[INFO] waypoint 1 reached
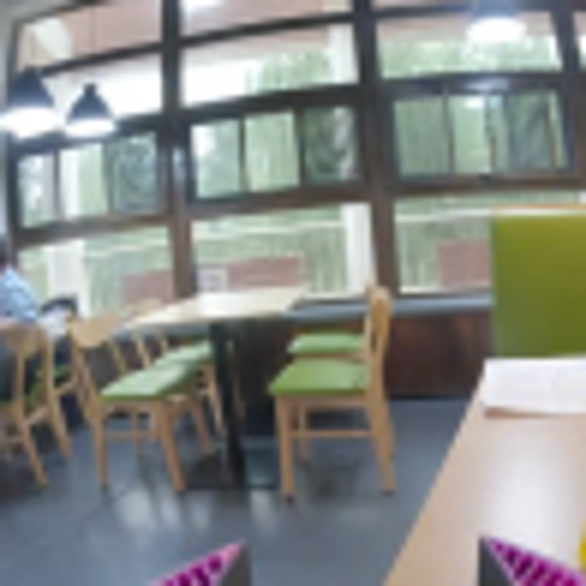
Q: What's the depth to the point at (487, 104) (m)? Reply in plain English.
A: Around 2.98 m.
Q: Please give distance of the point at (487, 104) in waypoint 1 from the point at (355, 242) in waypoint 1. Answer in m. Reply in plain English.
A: That's roughly 1.23 m.
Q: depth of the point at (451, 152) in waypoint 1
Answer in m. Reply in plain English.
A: Around 3.08 m.
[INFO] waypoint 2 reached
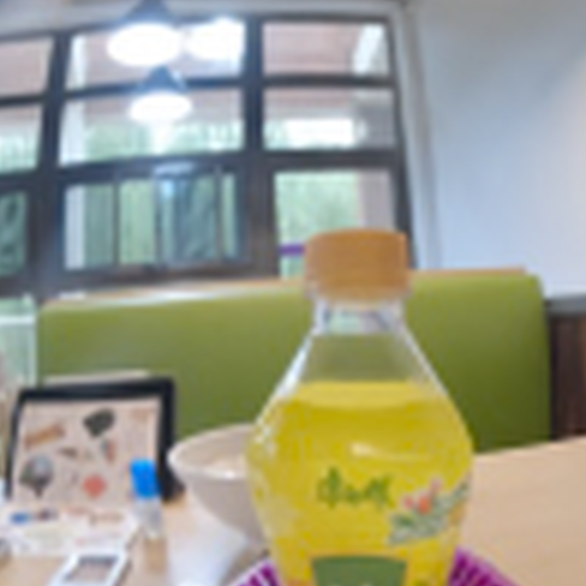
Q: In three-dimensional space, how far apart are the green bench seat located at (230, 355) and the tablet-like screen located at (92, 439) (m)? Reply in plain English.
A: Straight line: 0.60 m.
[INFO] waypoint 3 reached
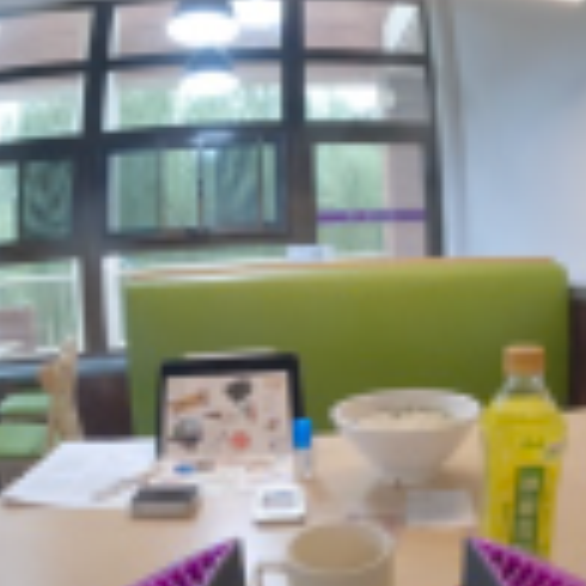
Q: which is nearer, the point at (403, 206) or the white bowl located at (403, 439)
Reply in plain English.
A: I'd say the white bowl located at (403, 439).
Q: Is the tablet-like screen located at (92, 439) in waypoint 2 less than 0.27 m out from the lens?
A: no
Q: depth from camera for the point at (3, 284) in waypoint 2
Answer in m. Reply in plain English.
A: It's 2.82 m away.
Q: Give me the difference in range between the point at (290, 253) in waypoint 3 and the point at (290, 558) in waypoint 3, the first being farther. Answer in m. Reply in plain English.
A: Around 2.93 m deeper.
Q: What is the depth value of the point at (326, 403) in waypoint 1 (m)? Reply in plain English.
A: Estimated at 2.07 m.
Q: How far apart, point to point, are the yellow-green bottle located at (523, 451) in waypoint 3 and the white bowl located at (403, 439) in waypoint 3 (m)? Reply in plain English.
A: I'd say 0.26 m.
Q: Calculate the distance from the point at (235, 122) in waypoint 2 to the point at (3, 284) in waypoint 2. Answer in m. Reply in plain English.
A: Around 1.75 m, point to point.
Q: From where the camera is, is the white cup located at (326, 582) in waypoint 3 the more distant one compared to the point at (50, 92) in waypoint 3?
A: no
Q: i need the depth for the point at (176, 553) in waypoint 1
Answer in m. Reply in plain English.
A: Roughly 1.69 m.
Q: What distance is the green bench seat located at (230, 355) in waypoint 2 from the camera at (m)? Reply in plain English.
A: 1.23 m, roughly.
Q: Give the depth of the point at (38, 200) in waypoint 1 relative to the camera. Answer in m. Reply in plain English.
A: The camera is 3.42 m from the point at (38, 200) in waypoint 1.
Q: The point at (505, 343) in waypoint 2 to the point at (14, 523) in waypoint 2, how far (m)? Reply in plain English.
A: About 1.15 m.
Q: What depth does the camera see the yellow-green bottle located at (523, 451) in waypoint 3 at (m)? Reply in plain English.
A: About 0.36 m.
